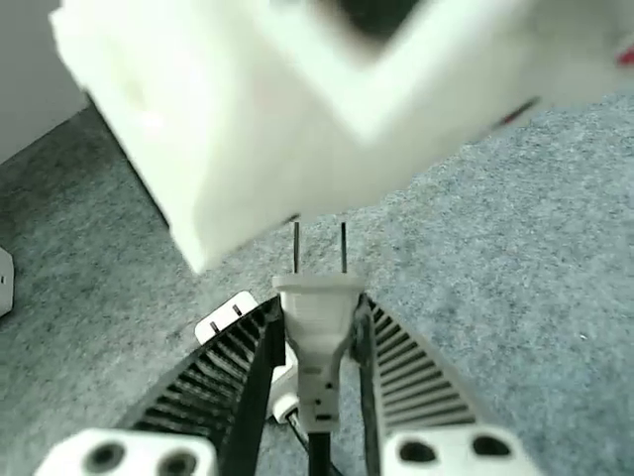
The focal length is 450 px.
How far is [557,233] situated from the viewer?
21.9 centimetres

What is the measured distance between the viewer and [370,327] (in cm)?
11.2

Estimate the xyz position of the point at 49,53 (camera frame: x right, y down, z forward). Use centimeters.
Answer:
(-22.5, -15.5, 37.4)

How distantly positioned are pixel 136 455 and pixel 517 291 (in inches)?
6.98

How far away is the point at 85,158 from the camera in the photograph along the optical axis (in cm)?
34.8

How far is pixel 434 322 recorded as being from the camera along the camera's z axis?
0.652ft

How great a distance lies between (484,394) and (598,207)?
11.8 cm

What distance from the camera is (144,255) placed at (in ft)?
0.859

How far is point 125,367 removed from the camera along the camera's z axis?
212 millimetres

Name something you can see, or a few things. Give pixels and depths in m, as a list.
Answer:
- white two-prong plug (315, 326): 0.119 m

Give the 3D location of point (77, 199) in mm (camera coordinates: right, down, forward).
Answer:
(-167, -27, 313)

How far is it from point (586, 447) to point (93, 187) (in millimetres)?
320

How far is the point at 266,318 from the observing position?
0.377 ft

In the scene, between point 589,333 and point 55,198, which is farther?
point 55,198

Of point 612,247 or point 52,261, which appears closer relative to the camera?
point 612,247

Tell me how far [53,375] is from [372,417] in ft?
0.628

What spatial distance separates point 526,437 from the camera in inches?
6.40

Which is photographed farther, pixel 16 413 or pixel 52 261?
pixel 52 261
